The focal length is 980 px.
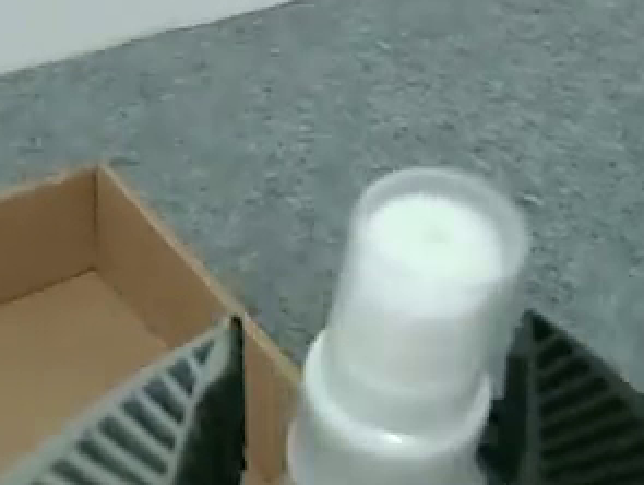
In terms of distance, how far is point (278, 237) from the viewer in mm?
441

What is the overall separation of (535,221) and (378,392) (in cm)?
36.1

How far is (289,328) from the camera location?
1.309 ft

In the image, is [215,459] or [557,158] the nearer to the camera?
[215,459]

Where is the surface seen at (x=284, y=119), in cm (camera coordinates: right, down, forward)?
(-1.9, -6.4, 51.1)

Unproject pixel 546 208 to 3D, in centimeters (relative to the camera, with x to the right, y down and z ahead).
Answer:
(10.9, -1.6, 47.5)

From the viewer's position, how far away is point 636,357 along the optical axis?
406 mm

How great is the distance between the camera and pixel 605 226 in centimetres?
47.0

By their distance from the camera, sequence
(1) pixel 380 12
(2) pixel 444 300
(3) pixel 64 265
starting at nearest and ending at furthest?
(2) pixel 444 300, (3) pixel 64 265, (1) pixel 380 12

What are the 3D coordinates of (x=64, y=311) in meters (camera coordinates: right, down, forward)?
(-0.101, 0.027, 0.391)

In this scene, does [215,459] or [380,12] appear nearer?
[215,459]

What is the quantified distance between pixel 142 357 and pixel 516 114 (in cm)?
26.3

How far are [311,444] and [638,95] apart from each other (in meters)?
0.489

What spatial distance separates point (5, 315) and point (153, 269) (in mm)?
65

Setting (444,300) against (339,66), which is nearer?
(444,300)

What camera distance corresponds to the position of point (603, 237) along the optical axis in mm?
464

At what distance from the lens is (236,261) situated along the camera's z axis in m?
0.426

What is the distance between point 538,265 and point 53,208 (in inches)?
8.31

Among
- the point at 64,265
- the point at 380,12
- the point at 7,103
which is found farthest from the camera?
the point at 380,12

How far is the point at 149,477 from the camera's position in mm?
97

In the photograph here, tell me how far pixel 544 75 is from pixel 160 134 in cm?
23.3

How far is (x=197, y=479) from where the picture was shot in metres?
0.103

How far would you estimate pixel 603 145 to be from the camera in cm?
52.4
